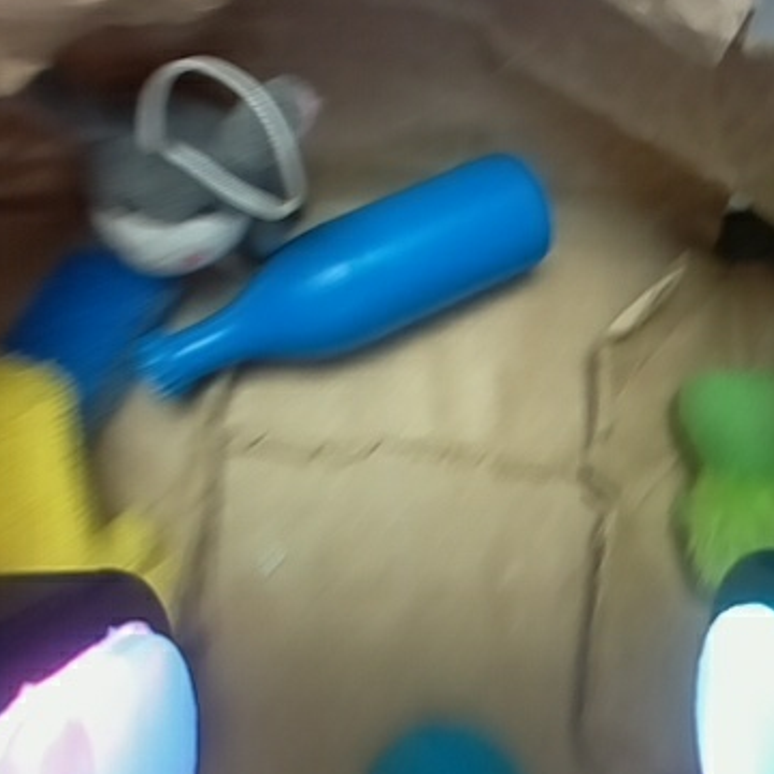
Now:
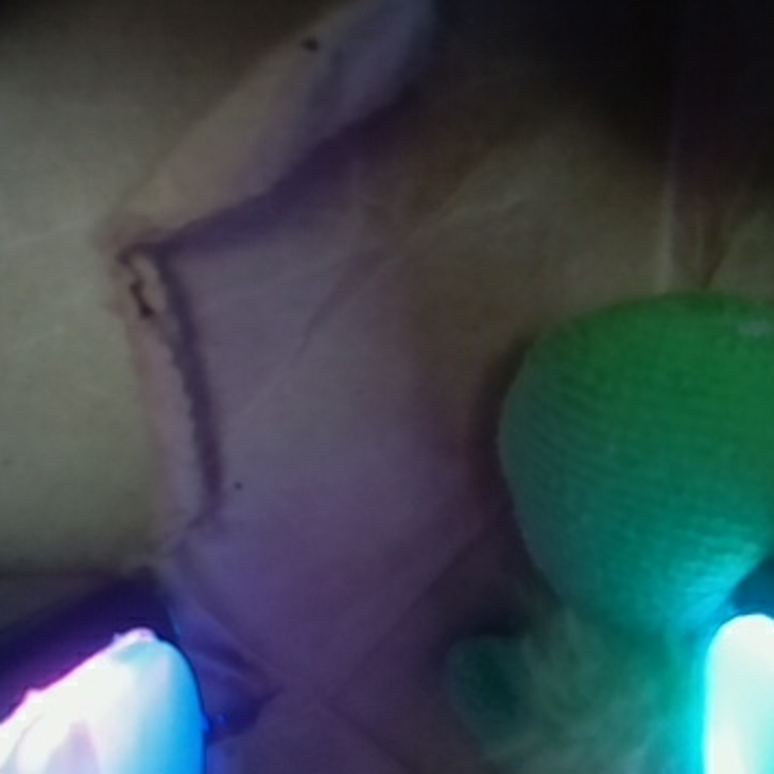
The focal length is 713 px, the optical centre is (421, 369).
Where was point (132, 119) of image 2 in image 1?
[575, 311]
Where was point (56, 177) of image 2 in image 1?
[554, 328]
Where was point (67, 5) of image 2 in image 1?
[556, 278]
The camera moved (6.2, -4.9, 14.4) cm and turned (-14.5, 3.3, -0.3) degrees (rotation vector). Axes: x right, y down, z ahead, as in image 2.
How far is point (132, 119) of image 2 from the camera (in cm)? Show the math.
Match in image 1: (575, 311)
Lens distortion: small
With the camera's turn undone = (575, 311) rotated by (14.5, -3.3, 0.3) degrees = (540, 124)
Shift in x = 540 - 132 = 408 px
Pixels from centre = 540 - 421 = 119 px
Depth = (focal length * move right - pixels from centre * move ahead) / shift = (713 * 6.2 - 119 * 14.4) / 408 = (4420.6 - 1713.6) / 408 = 2707 / 408 = 6.6 cm
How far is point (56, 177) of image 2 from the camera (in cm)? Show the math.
Match in image 1: (554, 328)
Lens distortion: too large to triangulate
Estimated depth: about 6.4 cm
